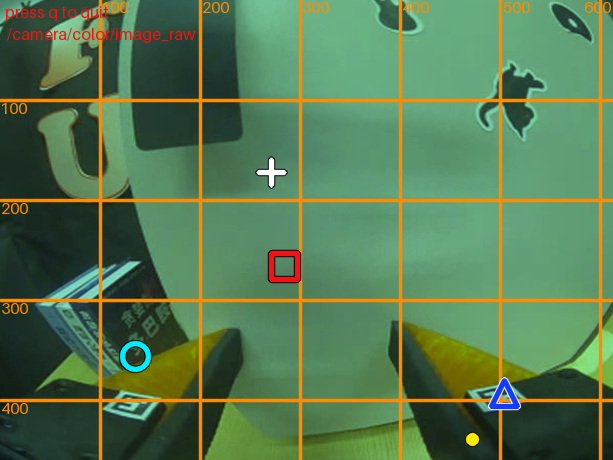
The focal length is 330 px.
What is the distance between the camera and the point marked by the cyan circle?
400 mm
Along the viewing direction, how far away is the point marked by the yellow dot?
62 mm
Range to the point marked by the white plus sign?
131 mm
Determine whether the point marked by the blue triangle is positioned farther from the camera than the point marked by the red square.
No
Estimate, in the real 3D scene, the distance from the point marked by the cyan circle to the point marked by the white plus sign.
425 mm
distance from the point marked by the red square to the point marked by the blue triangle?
107 mm
